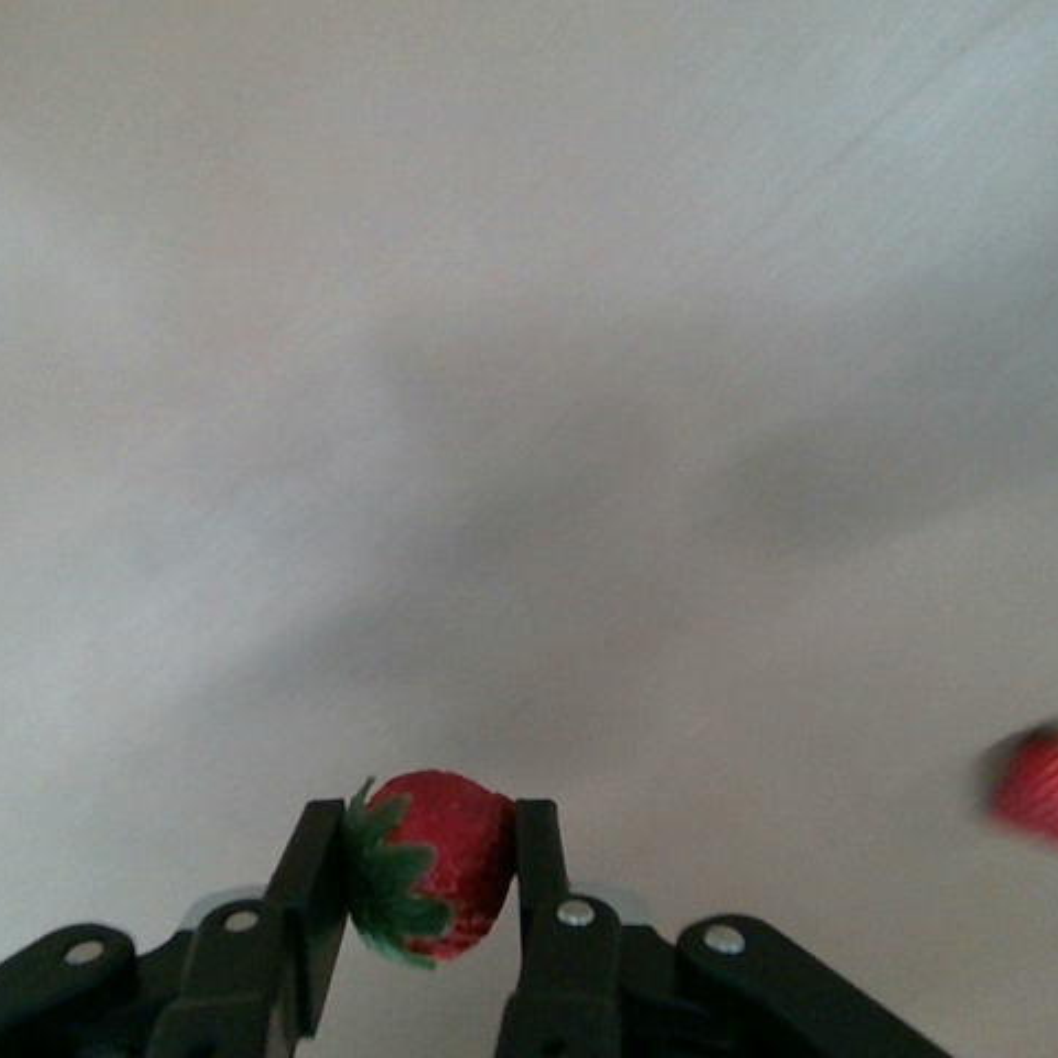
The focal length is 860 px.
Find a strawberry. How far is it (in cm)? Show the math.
Pixel: (428, 843)
Endpoints: (429, 772), (429, 966)
Size in the image = 966 - 772 = 194 px
Real size ≈ 3.2 cm
Depth = focal length * real size / size in the image = 860 * 3.2 / 194 = 14.2 cm
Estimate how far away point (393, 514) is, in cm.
28.2
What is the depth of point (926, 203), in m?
0.22
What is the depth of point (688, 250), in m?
0.24
